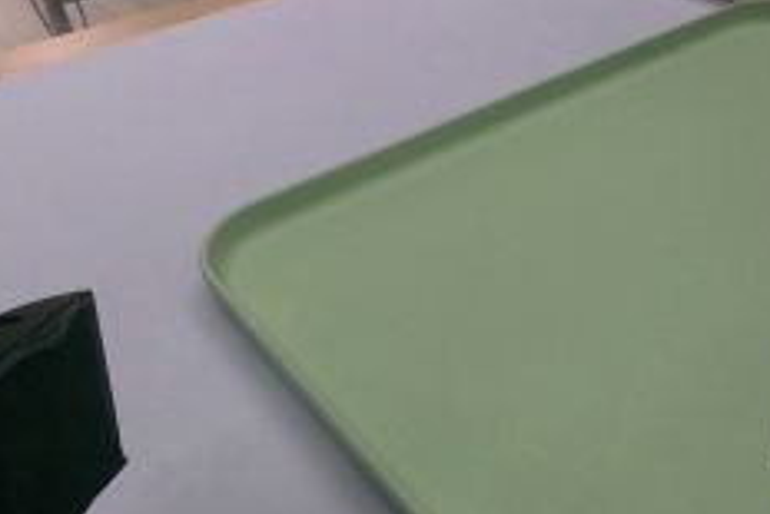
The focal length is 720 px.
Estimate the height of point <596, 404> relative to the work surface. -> 0.0 centimeters
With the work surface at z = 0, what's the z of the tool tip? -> 9.5 centimeters
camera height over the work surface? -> 17.6 centimeters
